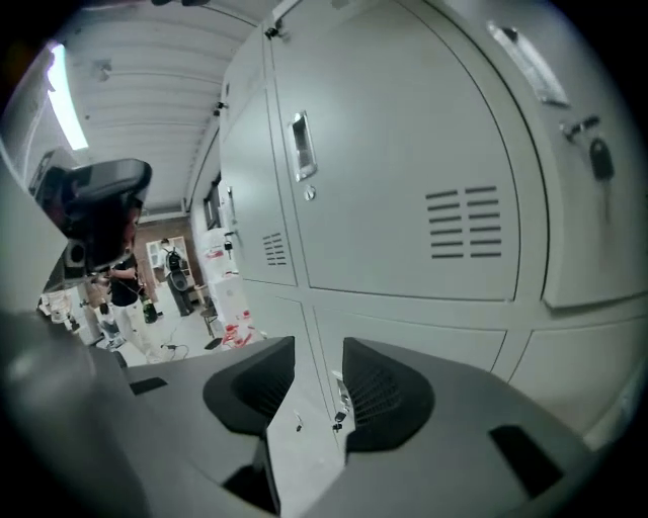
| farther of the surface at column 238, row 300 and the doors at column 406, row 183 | surface at column 238, row 300 |
